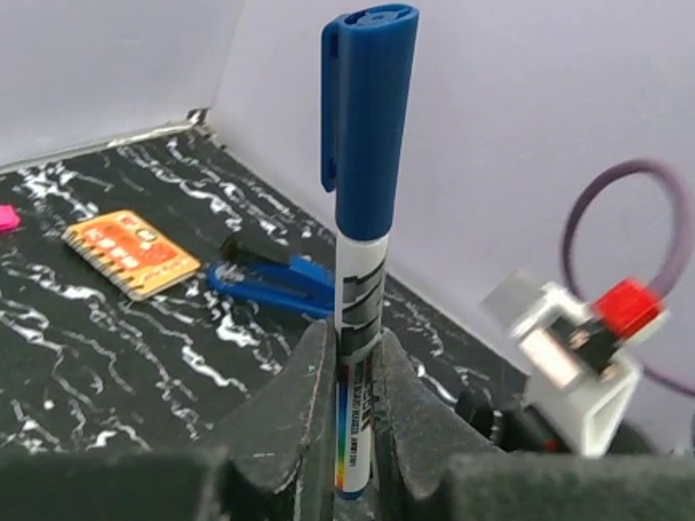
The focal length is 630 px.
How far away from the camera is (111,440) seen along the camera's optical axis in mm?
456

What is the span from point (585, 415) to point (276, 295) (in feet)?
1.414

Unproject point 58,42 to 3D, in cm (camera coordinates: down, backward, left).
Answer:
(-21.7, -63.1, 28.8)

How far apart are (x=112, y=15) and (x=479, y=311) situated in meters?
0.531

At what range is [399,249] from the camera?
80.3cm

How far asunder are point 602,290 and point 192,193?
47.7cm

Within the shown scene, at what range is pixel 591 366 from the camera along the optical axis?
0.235m

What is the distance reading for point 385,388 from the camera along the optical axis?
0.361ft

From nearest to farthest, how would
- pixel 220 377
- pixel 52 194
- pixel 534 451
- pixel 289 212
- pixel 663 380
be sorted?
pixel 534 451 → pixel 220 377 → pixel 52 194 → pixel 663 380 → pixel 289 212

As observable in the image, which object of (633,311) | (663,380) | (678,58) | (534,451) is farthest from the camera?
(663,380)

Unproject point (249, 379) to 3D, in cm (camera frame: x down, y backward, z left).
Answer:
(10.3, -54.9, 8.5)

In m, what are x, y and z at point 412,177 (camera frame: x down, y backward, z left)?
(-0.101, -0.762, -0.079)

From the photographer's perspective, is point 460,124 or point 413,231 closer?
point 460,124

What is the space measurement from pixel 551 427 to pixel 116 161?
0.614 m

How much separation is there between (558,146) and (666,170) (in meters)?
0.110

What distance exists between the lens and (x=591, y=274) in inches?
27.15

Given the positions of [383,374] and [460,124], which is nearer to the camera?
[383,374]

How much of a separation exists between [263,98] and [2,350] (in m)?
0.489

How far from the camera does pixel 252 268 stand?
0.608 meters

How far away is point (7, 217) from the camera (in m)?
0.581

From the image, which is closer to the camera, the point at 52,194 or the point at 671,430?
the point at 52,194

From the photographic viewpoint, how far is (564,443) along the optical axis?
24.3 cm

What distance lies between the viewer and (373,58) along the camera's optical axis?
9.3 centimetres
